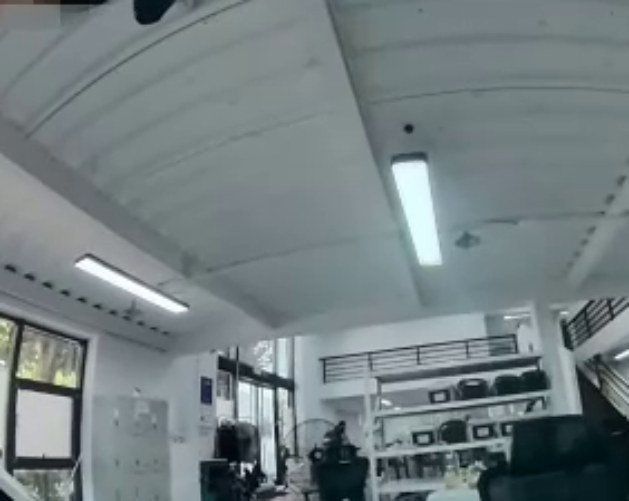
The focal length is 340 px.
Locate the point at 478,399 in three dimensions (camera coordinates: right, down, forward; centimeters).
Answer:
(152.1, 140.1, 276.2)

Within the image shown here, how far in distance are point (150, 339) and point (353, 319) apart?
275.0 cm

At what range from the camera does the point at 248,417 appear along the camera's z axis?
13.917ft

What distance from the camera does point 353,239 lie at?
310.8 centimetres

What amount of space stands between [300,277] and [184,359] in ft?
8.26

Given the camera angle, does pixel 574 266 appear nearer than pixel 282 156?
No

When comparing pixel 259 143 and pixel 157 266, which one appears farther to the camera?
pixel 157 266

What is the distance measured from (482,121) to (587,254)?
2.06m

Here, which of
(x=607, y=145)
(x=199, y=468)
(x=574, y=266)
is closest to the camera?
(x=607, y=145)

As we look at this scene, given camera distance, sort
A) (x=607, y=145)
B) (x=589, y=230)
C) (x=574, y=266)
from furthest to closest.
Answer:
(x=574, y=266)
(x=589, y=230)
(x=607, y=145)

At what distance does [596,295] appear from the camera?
3.00 meters

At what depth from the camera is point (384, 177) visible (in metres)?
2.28

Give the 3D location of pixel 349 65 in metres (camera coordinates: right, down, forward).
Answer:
(0.119, -0.960, 1.814)

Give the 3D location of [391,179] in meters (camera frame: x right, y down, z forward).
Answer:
(0.485, -0.488, 2.329)

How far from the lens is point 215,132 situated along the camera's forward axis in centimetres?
222.8

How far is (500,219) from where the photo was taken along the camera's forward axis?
2687 mm

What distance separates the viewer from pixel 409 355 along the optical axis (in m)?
3.89

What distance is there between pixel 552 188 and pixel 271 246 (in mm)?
2416

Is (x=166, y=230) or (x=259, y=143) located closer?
(x=259, y=143)

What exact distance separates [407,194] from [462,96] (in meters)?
0.65

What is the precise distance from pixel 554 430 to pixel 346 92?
173.0 centimetres

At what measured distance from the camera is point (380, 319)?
3.96 meters

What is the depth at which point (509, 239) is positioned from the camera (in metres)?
2.90
